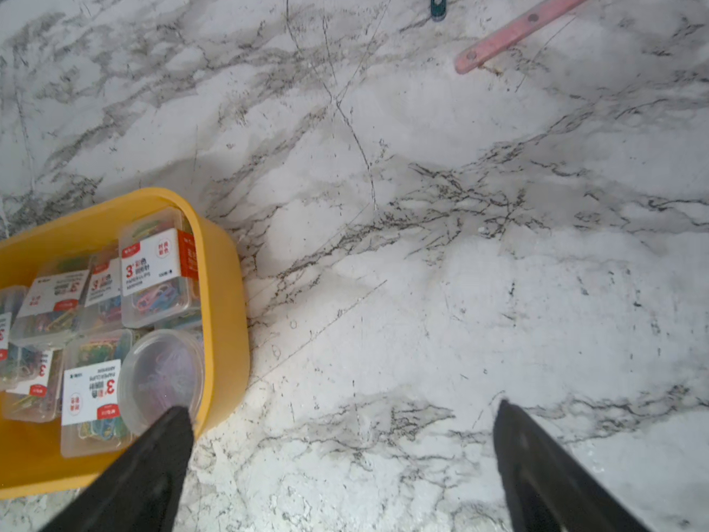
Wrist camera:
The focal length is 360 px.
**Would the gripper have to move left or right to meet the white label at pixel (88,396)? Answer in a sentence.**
Aligning the TCP with the white label at pixel (88,396) requires a shift to the left.

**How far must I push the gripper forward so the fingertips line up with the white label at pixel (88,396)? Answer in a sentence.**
The fingertips would draw level with the white label at pixel (88,396) after a forward move of 10.5 cm.

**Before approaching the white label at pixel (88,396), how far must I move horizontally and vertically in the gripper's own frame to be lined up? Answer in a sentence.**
To center the white label at pixel (88,396) on the tool axis, the gripper moves 17.2 cm to the left and 11.8 cm down.

